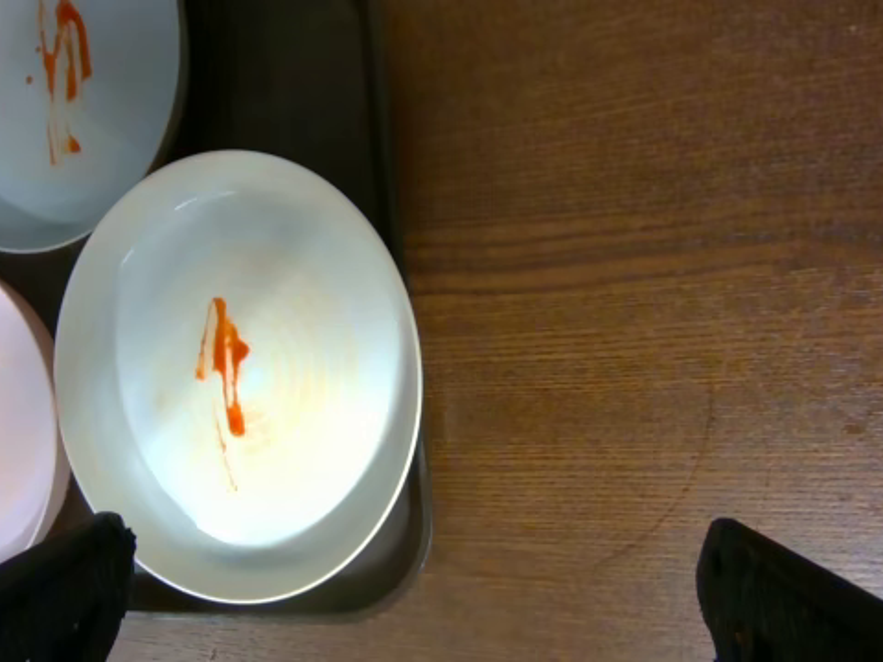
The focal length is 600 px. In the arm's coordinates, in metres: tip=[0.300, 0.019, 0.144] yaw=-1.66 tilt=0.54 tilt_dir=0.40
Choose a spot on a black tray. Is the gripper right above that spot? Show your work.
Black tray: at (284, 98)
Going straight down, the gripper lands at: (516, 429)
Offset right in the picture ~ -0.106 m
Offset up in the picture ~ 0.148 m
Picture right, in the arm's axes = (cos(yaw), sin(yaw)) = (cos(-1.66), sin(-1.66)) = (-0.089, -0.996)
Picture up, in the arm's axes = (-sin(yaw), cos(yaw)) = (0.996, -0.089)
Move = offset right * picture right + offset up * picture up = -0.106 * (-0.089, -0.996) + 0.148 * (0.996, -0.089) = (0.157, 0.092) m
Target = tip + move = (0.300, 0.019) + (0.157, 0.092) = (0.457, 0.111) m
Distance to move = sqrt(0.157**2 + 0.092**2) = 0.182 m
Lined up (within 0.02 m)? 0.182 >= 0.02, so no
